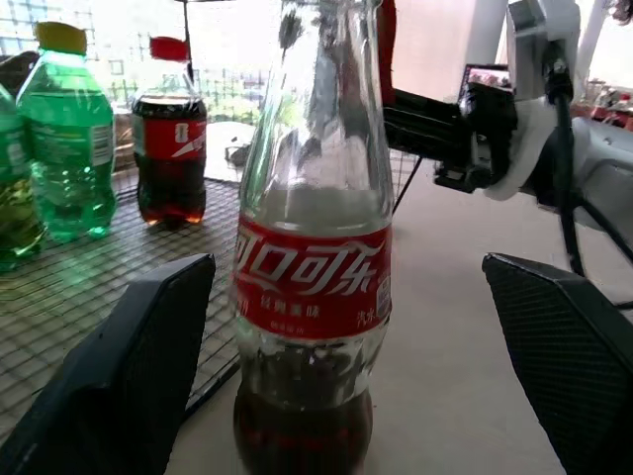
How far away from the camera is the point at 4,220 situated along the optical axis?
26.6cm

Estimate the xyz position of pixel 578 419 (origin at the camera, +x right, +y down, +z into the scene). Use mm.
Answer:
(45, 31, 66)

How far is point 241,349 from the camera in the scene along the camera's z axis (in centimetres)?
13.5

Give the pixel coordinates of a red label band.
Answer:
[312,282]

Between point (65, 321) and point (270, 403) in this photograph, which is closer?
point (270, 403)

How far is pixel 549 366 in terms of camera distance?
0.074 meters

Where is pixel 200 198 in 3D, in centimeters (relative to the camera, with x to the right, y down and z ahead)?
(-11.2, -3.9, 37.5)

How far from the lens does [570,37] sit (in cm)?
18.1

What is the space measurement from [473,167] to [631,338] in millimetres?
168

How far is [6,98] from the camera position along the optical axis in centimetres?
25.9

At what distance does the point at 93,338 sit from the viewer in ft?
0.203

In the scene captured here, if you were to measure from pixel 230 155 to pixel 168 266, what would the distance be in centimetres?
53.1

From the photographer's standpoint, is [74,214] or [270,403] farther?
[74,214]

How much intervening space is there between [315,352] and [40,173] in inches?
11.18

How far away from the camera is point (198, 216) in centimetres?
38.0

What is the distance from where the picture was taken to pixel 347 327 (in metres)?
0.119

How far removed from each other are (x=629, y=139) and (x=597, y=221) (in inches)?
2.11

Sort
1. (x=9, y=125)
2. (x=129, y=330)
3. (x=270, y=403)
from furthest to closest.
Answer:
(x=9, y=125)
(x=270, y=403)
(x=129, y=330)
